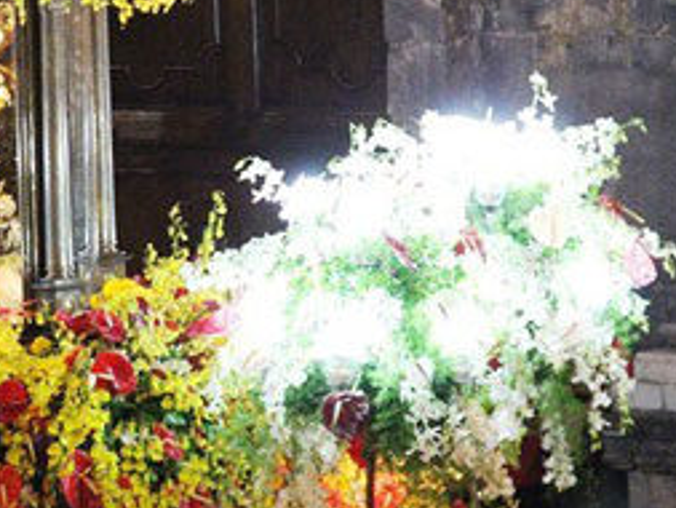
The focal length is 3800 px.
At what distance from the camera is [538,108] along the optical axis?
468 inches

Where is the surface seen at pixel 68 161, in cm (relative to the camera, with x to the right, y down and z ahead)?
(-74, -25, 1039)

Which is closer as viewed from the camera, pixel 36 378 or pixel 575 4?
pixel 36 378

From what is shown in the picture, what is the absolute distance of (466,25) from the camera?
12.1m

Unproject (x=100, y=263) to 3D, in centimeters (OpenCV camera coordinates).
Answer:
(-66, 3, 1047)

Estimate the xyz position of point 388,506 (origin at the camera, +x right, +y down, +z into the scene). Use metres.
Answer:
(0.12, 0.60, 9.10)

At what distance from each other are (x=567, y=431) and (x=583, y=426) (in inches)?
13.5

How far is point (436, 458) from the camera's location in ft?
29.5

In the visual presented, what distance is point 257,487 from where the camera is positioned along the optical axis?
8903mm

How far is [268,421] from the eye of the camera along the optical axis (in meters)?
8.83

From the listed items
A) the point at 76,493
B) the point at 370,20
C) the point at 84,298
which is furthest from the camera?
the point at 370,20

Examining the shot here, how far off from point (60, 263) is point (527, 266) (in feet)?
6.03

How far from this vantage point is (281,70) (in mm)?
13428

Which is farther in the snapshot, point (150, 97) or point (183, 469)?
point (150, 97)

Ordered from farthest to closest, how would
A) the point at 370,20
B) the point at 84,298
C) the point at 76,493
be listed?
1. the point at 370,20
2. the point at 84,298
3. the point at 76,493

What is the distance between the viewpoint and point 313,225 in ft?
29.5

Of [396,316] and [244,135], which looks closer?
[396,316]

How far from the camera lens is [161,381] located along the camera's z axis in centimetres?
893

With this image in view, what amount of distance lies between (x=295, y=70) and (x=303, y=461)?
4.66 m

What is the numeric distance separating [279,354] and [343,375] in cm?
20

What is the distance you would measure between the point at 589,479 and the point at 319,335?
1.03 meters

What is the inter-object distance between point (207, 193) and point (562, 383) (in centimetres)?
480

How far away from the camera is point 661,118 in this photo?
11.7m
